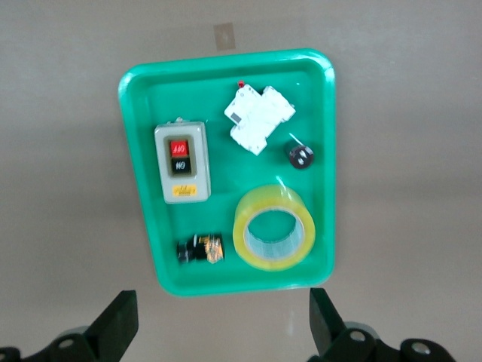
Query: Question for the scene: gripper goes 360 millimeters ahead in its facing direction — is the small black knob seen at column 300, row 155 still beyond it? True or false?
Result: false
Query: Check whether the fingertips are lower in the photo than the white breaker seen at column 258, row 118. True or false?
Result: True.
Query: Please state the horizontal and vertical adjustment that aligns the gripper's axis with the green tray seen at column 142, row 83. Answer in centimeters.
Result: To center the green tray seen at column 142, row 83 on the tool axis, the gripper moves 11.5 centimeters to the left and 16.9 centimeters up.
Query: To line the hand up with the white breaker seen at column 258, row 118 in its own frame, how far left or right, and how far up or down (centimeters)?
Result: The sideways and vertical offset from the gripper's axis to the white breaker seen at column 258, row 118 is 2.9 centimeters to the right and 12.5 centimeters up.
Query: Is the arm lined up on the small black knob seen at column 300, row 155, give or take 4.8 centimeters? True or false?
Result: false
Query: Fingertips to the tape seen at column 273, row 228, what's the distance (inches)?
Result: It's 11.3 inches.
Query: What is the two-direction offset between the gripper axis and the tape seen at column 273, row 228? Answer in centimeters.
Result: To center the tape seen at column 273, row 228 on the tool axis, the gripper moves 5.5 centimeters to the right and 3.0 centimeters down.
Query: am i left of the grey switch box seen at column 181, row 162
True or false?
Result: false
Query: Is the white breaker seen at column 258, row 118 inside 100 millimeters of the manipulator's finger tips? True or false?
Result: false
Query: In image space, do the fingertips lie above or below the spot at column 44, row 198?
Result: In the image, the fingertips are below the spot at column 44, row 198.
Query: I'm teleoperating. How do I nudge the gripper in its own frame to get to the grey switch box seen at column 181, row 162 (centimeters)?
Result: Using the gripper's own axes, the move from the fingertips to the grey switch box seen at column 181, row 162 is 6.6 centimeters to the left, 7.2 centimeters up and 19.7 centimeters forward.
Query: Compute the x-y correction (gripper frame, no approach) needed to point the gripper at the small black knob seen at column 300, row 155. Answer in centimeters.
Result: Move the gripper 8.0 centimeters to the right and 8.0 centimeters up.
